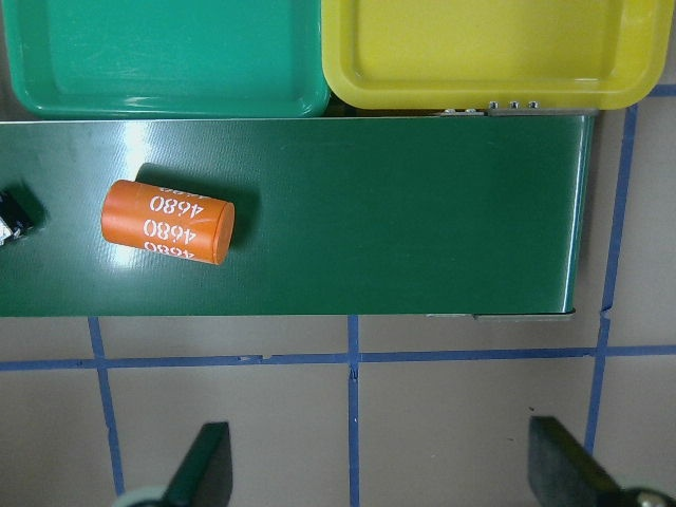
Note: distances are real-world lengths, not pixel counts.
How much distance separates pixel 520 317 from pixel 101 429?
422 millimetres

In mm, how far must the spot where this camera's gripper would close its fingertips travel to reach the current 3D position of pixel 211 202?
238

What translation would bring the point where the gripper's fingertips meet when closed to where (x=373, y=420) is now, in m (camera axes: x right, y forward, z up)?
(0.022, 0.337, -0.112)

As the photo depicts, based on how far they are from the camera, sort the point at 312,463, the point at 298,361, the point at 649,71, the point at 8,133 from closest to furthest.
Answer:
the point at 8,133 → the point at 649,71 → the point at 298,361 → the point at 312,463

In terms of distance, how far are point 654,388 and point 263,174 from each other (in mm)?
436

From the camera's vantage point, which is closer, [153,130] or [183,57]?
[153,130]

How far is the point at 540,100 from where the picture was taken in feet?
1.28

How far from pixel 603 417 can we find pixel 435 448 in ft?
0.57

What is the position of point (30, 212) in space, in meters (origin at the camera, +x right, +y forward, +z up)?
(-0.233, 0.369, 0.031)

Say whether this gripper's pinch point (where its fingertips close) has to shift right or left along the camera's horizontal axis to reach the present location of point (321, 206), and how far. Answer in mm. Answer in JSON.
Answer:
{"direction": "left", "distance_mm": 26}

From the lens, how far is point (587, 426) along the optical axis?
500 millimetres

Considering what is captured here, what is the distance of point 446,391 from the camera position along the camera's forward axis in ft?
1.60

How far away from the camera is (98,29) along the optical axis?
1.309ft

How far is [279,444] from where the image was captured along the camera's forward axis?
50.5 centimetres

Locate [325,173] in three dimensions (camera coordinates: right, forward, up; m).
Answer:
(-0.011, 0.362, 0.059)

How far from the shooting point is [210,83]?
0.41 m

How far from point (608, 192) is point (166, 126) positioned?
14.74 inches

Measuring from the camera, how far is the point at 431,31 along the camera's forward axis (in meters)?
0.40

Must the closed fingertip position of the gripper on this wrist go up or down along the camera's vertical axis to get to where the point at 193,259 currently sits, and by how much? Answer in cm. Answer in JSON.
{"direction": "up", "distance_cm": 5.4}

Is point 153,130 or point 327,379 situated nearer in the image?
point 153,130

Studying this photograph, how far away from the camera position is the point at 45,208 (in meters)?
0.37

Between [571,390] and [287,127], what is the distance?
376 mm

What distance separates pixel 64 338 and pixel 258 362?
0.615 feet

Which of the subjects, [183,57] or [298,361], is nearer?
[183,57]

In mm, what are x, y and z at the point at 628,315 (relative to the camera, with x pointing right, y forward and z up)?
(275, 467, -59)

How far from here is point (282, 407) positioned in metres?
0.49

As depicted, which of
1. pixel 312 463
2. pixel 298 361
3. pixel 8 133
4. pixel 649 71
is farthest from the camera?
pixel 312 463
